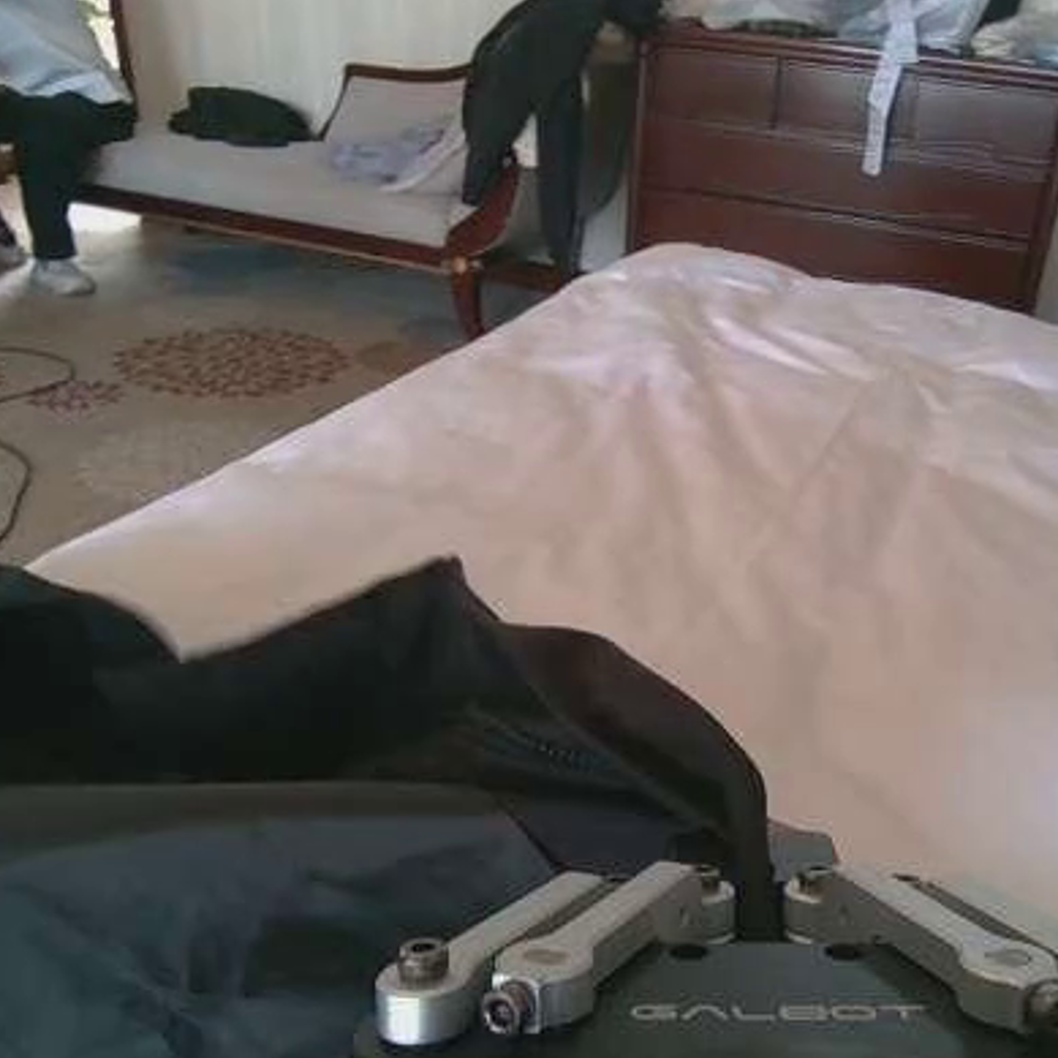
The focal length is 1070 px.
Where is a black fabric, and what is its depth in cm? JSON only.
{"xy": [529, 61], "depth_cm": 259.3}
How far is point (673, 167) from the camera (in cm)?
296.7
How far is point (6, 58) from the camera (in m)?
3.076
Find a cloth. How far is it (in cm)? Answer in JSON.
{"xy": [14, 6], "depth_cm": 302.0}
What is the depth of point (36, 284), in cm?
324.7
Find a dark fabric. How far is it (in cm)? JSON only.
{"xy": [227, 115], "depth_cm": 356.1}
